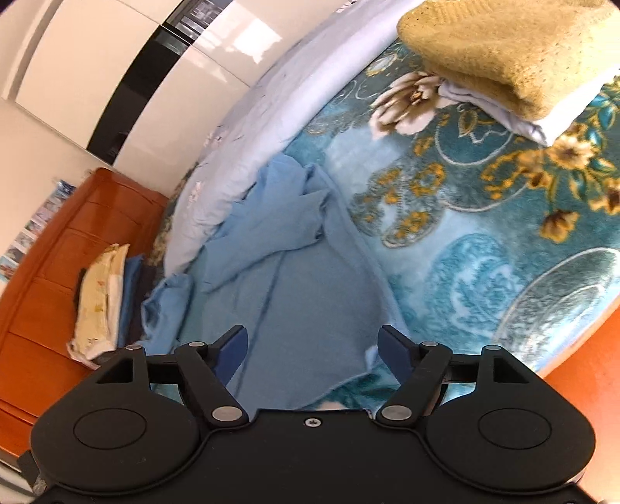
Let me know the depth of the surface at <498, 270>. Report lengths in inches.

6.6 inches, roughly.

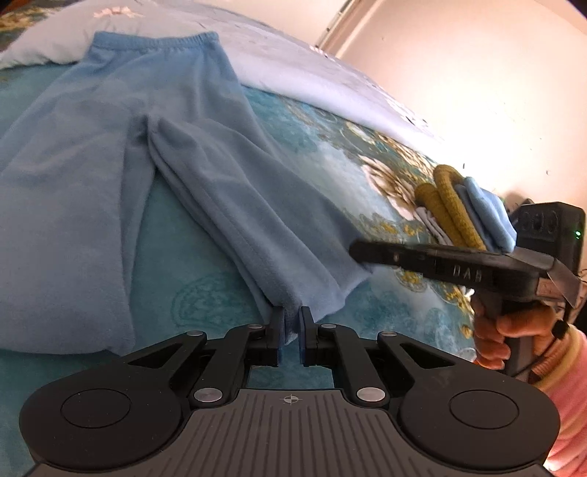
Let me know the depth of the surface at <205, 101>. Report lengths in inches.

11.5 inches, roughly.

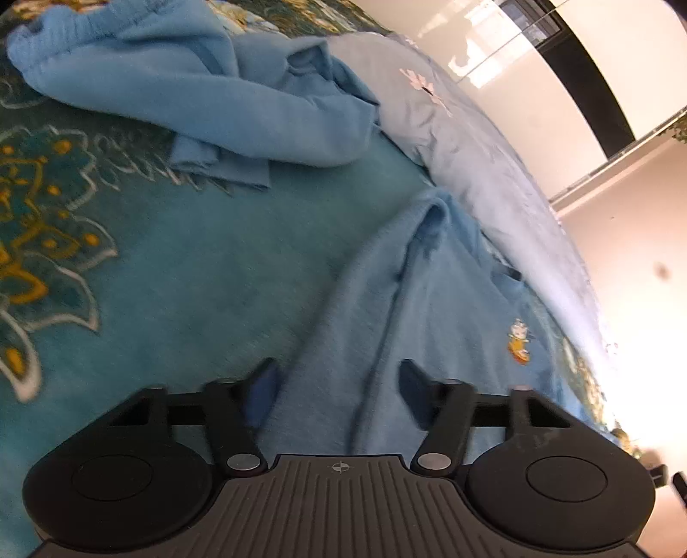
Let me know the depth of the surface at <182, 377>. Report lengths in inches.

5.0 inches, roughly.

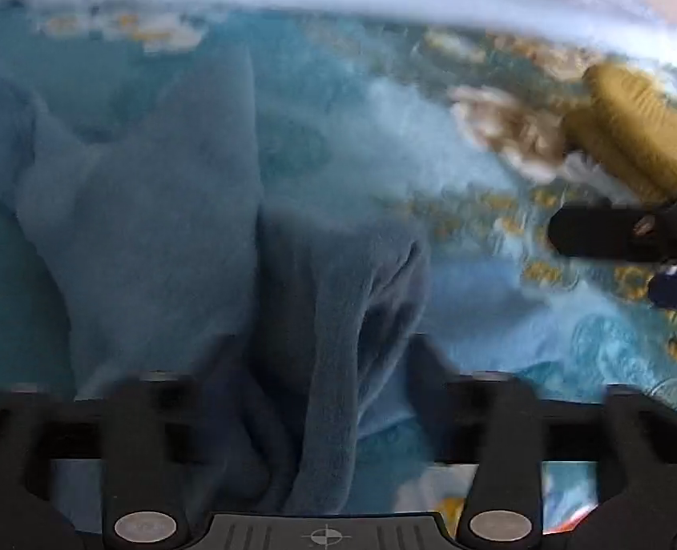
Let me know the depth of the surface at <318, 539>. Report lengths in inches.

2.5 inches, roughly.

